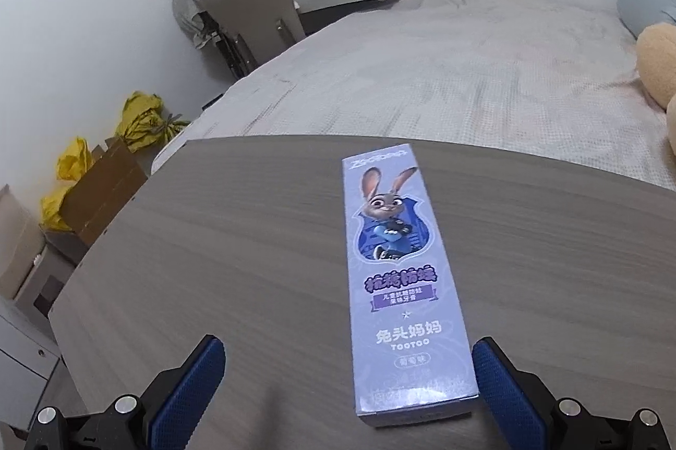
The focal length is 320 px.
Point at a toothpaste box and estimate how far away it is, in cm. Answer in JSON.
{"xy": [410, 349], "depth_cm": 11.3}
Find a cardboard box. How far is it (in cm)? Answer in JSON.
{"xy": [115, 175], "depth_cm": 97.2}
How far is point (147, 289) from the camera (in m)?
0.223
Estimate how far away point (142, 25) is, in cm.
105.0
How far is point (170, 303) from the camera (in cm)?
20.6
